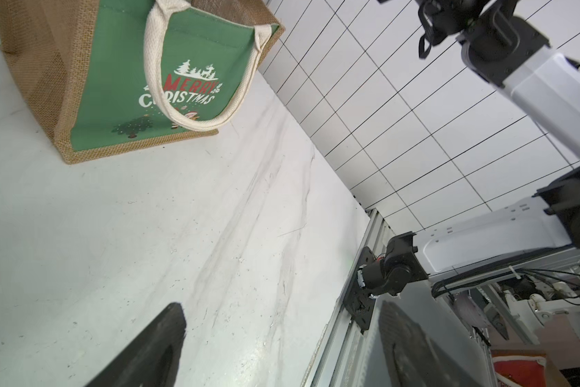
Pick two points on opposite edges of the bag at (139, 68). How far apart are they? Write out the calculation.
Actual size: about 31.6 cm
Edges: (9, 68), (256, 68)
Apparent size = 256 - 9 = 247 px
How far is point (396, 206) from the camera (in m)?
0.75
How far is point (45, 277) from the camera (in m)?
0.23
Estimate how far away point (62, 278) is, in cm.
23.5
